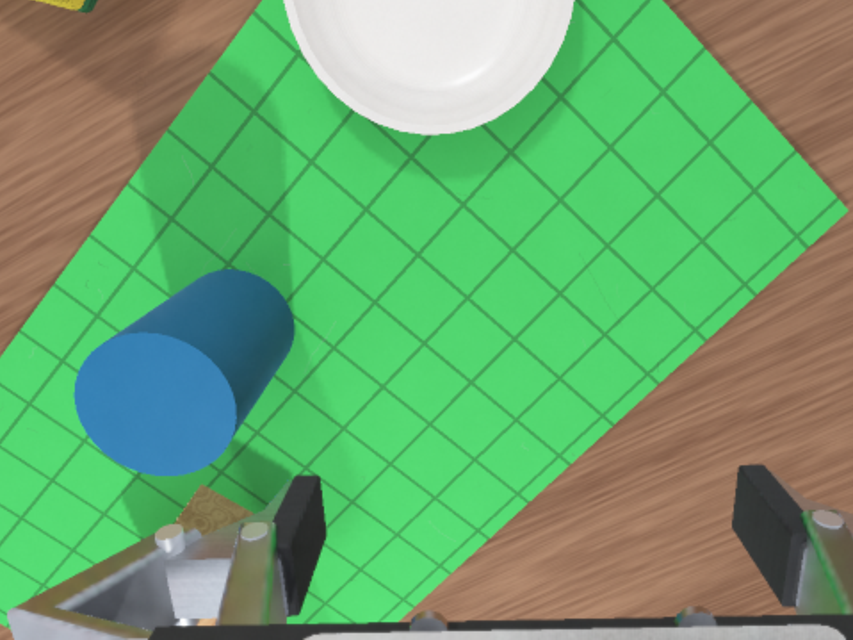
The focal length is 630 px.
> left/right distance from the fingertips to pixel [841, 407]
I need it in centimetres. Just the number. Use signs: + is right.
15.1
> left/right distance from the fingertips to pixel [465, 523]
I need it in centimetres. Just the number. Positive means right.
-1.4
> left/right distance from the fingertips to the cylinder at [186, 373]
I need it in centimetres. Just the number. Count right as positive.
-9.5
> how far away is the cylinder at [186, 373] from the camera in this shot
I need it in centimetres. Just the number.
18.2
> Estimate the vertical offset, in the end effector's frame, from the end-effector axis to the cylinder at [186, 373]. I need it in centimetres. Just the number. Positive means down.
-0.6
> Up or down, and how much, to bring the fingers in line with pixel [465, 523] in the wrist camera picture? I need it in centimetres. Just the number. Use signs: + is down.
10.0
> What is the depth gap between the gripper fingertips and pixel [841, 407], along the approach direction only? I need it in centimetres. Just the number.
13.8
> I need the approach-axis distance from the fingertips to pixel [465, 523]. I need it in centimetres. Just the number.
13.1
